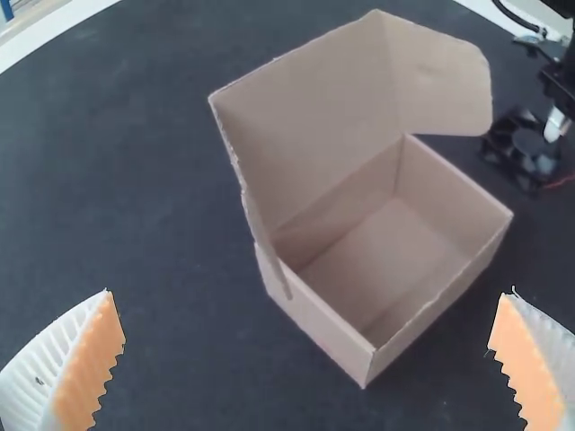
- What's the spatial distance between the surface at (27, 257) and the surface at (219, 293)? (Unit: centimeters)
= 24
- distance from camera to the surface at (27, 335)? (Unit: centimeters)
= 42
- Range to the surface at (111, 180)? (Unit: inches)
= 21
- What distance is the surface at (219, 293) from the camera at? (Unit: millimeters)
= 452
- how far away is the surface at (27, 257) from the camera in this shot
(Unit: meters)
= 0.48
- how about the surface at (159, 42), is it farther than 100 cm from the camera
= No.
